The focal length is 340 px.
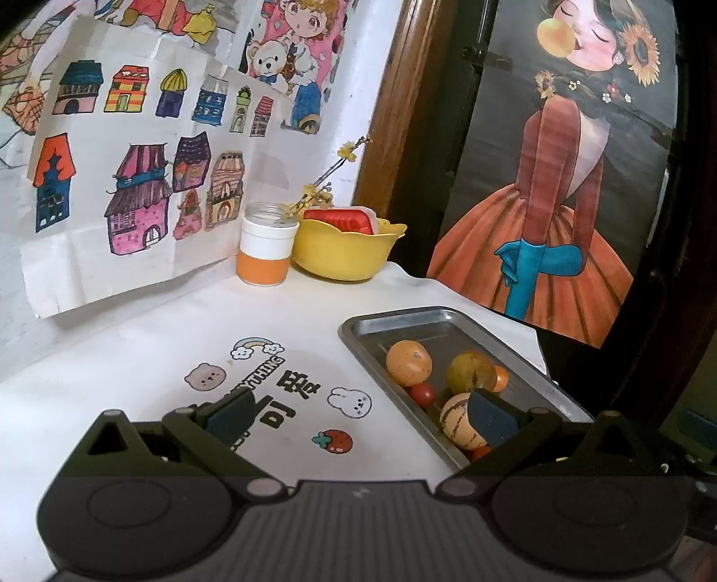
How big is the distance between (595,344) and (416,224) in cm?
65.4

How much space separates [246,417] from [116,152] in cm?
27.2

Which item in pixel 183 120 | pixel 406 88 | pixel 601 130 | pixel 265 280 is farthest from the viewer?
pixel 601 130

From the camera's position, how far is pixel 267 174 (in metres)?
0.47

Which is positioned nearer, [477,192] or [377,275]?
[377,275]

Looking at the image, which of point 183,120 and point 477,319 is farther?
point 477,319

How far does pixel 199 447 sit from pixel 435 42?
79.7 centimetres

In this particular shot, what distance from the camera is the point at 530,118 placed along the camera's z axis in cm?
66.7

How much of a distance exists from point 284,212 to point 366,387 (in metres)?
0.28

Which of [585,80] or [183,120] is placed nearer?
[183,120]

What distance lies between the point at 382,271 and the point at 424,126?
386mm

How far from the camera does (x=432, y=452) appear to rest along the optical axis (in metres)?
0.26

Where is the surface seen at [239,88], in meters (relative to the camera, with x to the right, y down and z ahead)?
(-0.153, -0.279, 0.324)

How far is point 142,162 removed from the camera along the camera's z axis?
0.24 metres

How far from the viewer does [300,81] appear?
0.43 metres

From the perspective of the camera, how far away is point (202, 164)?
0.32m

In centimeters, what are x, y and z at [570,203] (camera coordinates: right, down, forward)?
(55.0, -28.7, 71.5)

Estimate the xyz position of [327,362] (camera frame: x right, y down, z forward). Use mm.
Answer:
(-36, 53, 343)

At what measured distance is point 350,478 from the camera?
8.51 inches

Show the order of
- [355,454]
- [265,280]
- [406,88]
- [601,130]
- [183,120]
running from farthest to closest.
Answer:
[601,130] > [406,88] > [265,280] > [183,120] > [355,454]

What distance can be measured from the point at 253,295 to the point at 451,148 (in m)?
0.64

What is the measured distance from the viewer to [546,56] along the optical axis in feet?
1.90

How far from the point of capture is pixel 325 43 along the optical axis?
42.6 cm
